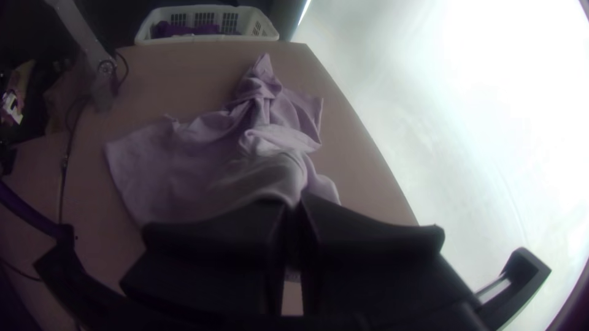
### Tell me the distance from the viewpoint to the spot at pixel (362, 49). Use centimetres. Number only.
69.6

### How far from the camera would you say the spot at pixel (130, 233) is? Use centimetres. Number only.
23.8

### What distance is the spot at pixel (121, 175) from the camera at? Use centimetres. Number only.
28.6

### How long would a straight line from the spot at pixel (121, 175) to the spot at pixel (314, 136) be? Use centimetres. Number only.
42.2

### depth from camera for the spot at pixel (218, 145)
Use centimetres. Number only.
39.6

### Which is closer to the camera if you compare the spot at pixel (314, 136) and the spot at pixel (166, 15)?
spot at pixel (314, 136)

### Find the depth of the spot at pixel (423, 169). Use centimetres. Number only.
52.7

